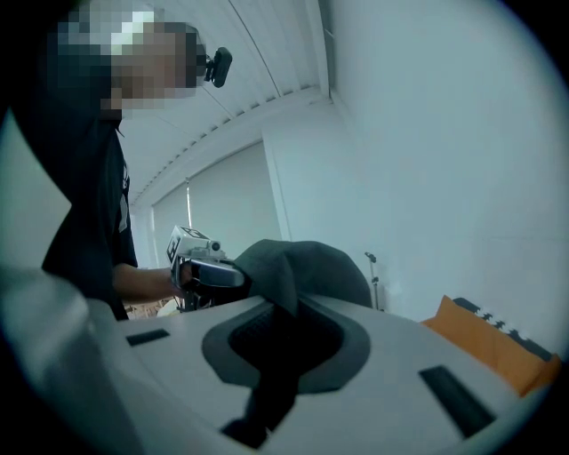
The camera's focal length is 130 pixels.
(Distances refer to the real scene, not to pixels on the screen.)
| range pixel (223, 133) to pixel (324, 113) | 1.35 m |
| lens-to-pixel (223, 133) distance | 1.53 m |
| spatial distance pixel (212, 124) to pixel (247, 179) | 1.00 m |
| Euclidean distance pixel (285, 196) to pixel (351, 248) | 0.83 m |
| pixel (324, 113) distance to camera | 1.29 m |
| pixel (247, 179)/pixel (351, 248) farther from lens | pixel (247, 179) |
